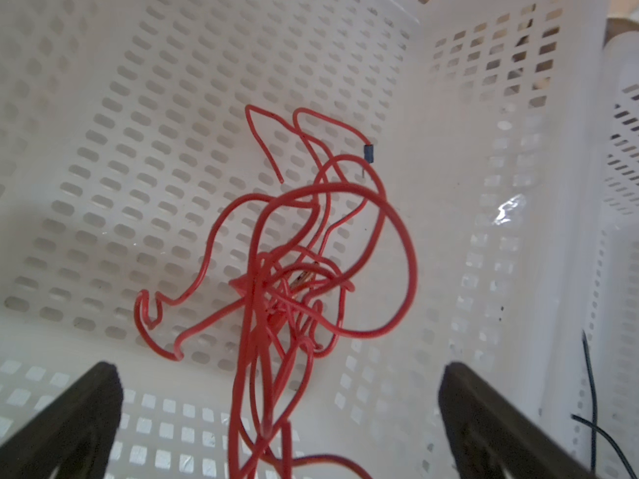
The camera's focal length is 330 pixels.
> Give the horizontal offset in the image from the fingertips to the white basket at (45,49).
I'd say 104 mm left.
> Going 200 mm along the direction the fingers point: short of the white basket at (45,49) still? Yes or no?
no
